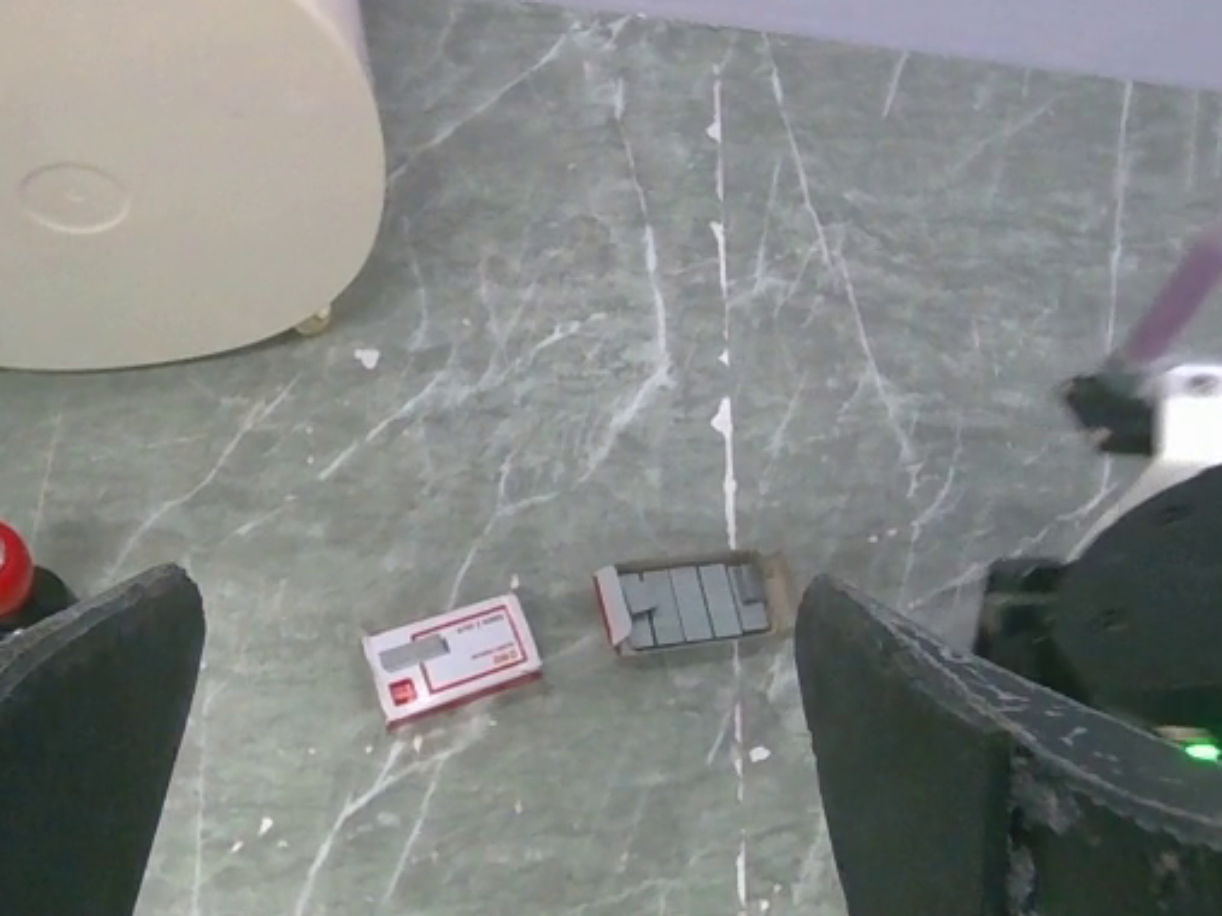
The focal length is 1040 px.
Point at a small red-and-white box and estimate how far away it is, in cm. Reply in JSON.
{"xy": [451, 656], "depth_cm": 43.4}
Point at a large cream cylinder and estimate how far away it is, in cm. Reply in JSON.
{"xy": [10, 90], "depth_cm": 32.8}
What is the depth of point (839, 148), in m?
0.614
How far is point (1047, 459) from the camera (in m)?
0.529
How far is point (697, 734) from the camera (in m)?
0.446
